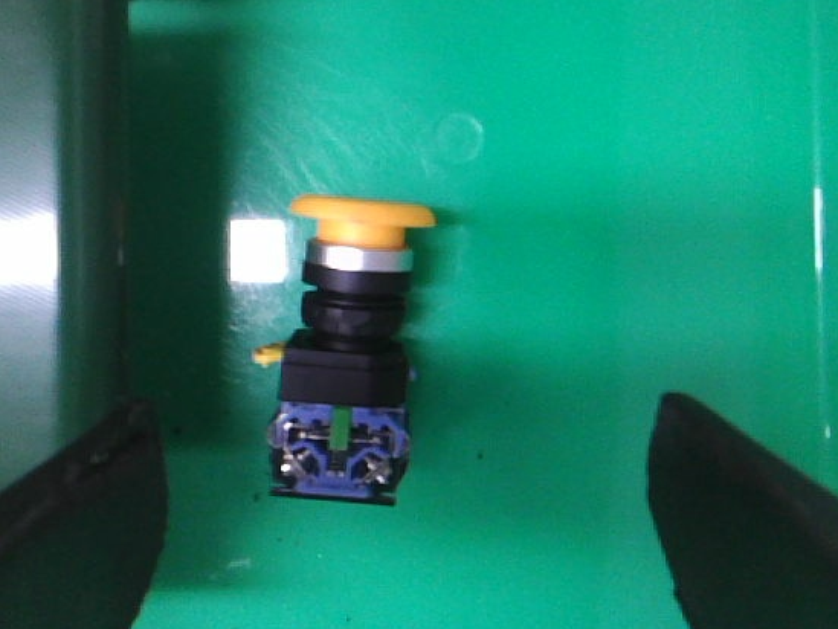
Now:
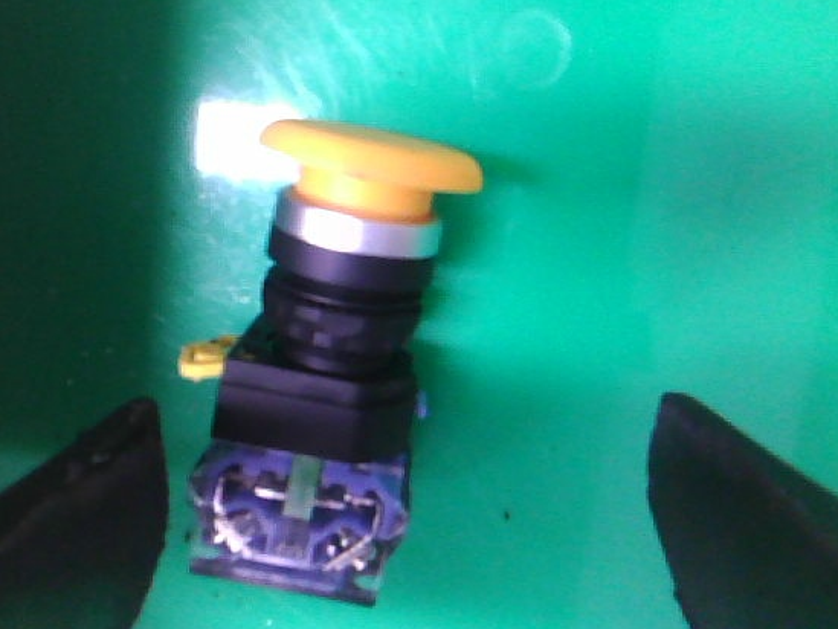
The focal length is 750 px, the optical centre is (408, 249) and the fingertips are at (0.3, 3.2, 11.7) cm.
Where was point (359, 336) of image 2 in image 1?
[368, 324]
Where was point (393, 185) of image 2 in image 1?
[379, 225]
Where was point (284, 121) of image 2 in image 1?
[303, 197]
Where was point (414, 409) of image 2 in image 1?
[407, 374]
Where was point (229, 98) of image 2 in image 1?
[264, 189]
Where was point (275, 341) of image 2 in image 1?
[312, 338]
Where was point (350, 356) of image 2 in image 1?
[363, 338]
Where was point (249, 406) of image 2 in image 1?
[301, 377]
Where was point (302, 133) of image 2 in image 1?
[318, 200]
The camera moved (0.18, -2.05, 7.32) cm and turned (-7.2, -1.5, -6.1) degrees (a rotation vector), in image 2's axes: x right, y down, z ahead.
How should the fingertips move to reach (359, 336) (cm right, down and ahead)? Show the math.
Same point in image 1: (368, 324)
Lens distortion: small
With the camera's turn undone = (368, 324) rotated by (7.2, 1.5, 6.1) degrees = (385, 226)
Shift in y = 226 - 336 = -110 px
Pixels from centre = 226 - 249 = -23 px
Depth = (focal length * move down - pixels from centre * move ahead) / shift = (750 * (-2.05) - (-23) * 7.32) / (-110) = (-1537.5 - (-168.36)) / (-110) = -1369.14 / (-110) = 12.4 cm
Right of the camera = (x - centre x) * depth / focal length = (359 - 408) * 12.4 / 750 = -0.8 cm
Down from the camera = (y - centre y) * depth / focal length = (336 - 249) * 12.4 / 750 = 1.4 cm
From the fingertips = (right, down, depth) - fingertips = (-0.8, 1.4, 12.4) - (0.3, 3.2, 11.7) = (-1.1, -1.8, 0.7) cm
Is that point where the fingertips would close? maybe
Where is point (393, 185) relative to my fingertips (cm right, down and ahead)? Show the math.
Same point in image 1: (379, 225)
Lens distortion: small
With the camera's turn undone = (379, 225) rotated by (7.2, 1.5, 6.1) degrees = (406, 128)
Shift in y = 128 - 185 = -57 px
Pixels from centre = 128 - 249 = -121 px
Depth = (focal length * move down - pixels from centre * move ahead) / shift = (750 * (-2.05) - (-121) * 7.32) / (-57) = (-1537.5 - (-885.72)) / (-57) = -651.78 / (-57) = 11.4 cm
Right of the camera = (x - centre x) * depth / focal length = (393 - 408) * 11.4 / 750 = -0.2 cm
Down from the camera = (y - centre y) * depth / focal length = (185 - 249) * 11.4 / 750 = -1.0 cm
From the fingertips = (right, down, depth) - fingertips = (-0.2, -1.0, 11.4) - (0.3, 3.2, 11.7) = (-0.5, -4.2, -0.3) cm
Is that point where the fingertips would close? no
